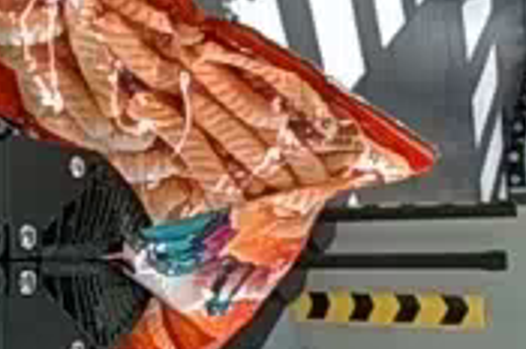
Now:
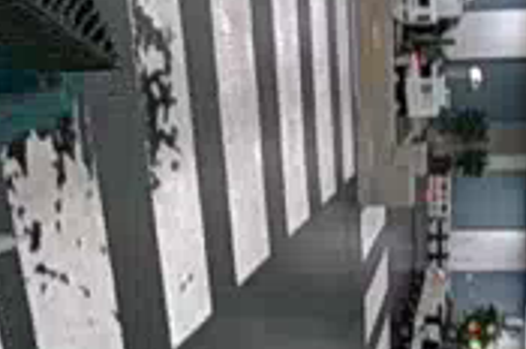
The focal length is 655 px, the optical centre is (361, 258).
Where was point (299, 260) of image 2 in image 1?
[397, 71]
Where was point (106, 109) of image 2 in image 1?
out of view
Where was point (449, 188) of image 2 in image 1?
out of view
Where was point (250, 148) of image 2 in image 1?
out of view
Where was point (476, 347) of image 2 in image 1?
out of view
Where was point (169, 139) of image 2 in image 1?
out of view
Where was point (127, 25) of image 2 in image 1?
out of view
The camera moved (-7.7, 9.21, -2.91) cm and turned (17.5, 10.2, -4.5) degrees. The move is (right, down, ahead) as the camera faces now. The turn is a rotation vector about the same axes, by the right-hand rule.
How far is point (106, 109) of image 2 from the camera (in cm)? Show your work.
In image 1: out of view, so can't triangulate
Depth ≈ 201.3 cm
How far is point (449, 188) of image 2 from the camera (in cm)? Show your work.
In image 1: out of view, so can't triangulate
Depth ≈ 1382.0 cm
